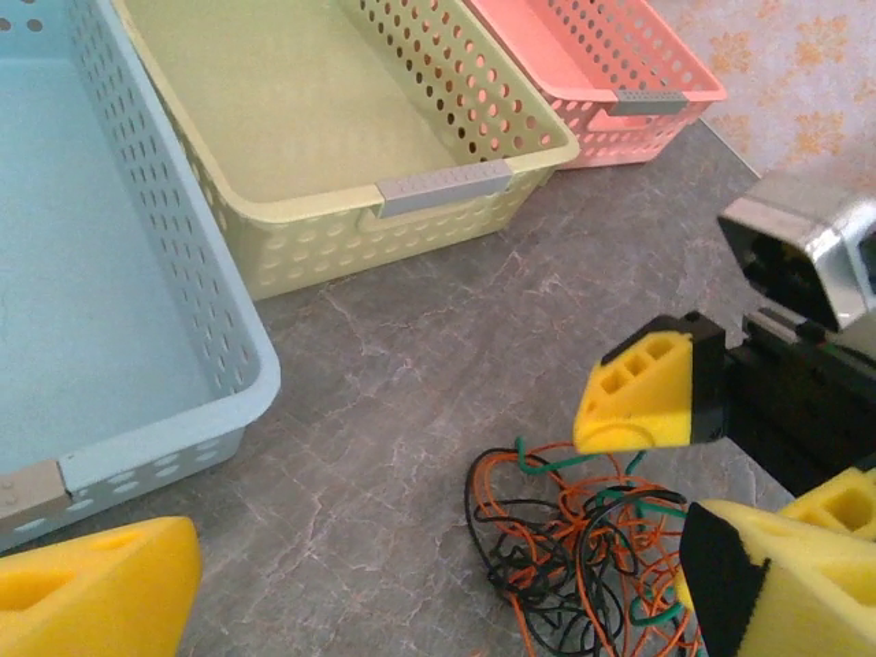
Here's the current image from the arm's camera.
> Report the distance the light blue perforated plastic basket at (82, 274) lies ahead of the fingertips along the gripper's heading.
~0.167 m
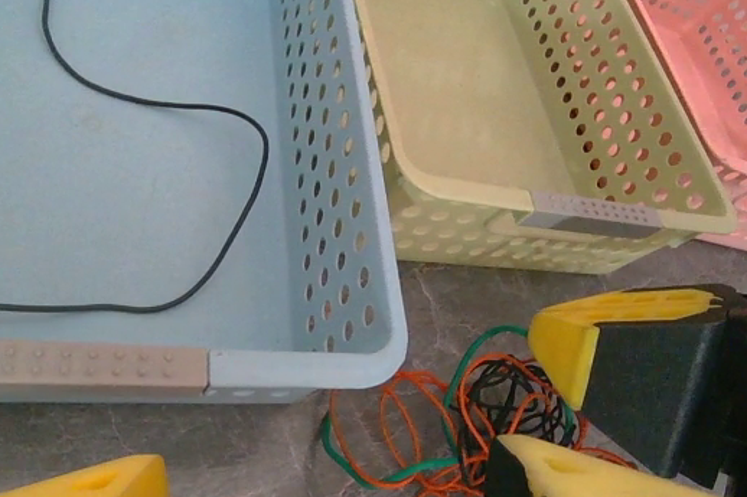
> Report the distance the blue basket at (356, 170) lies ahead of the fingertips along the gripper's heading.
~0.147 m
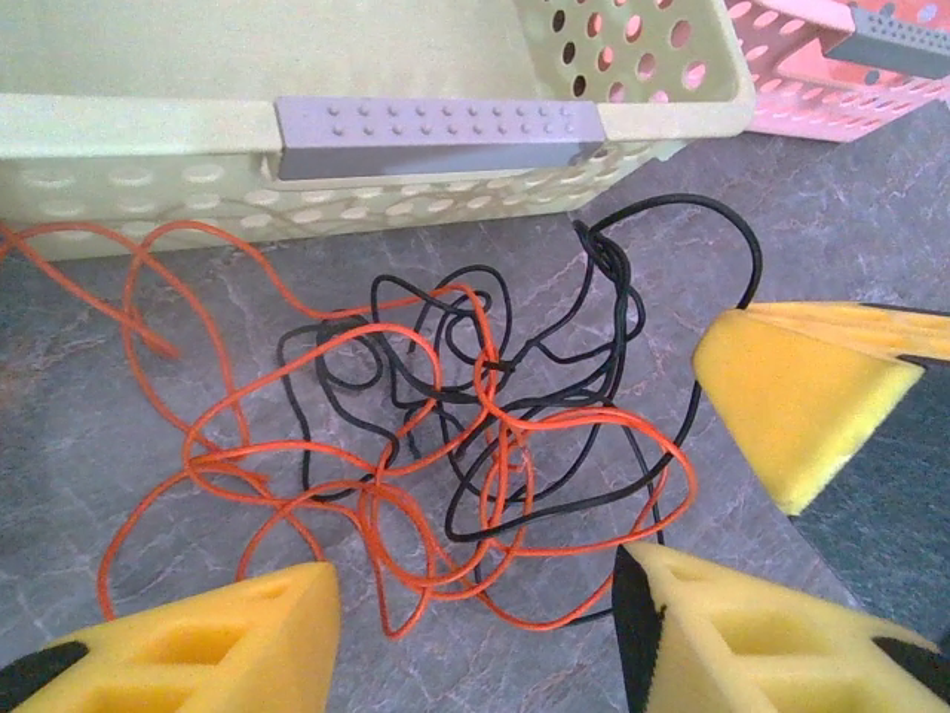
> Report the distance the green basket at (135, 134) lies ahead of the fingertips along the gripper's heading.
~0.035 m
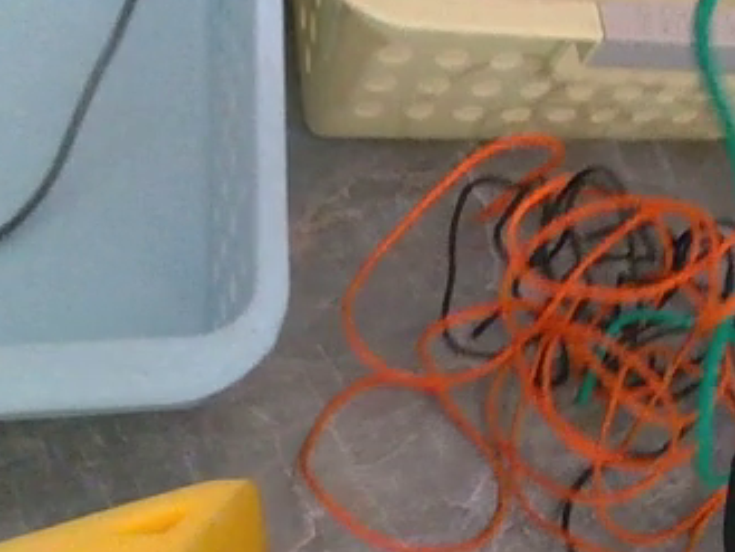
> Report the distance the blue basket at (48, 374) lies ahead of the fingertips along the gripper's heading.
~0.036 m
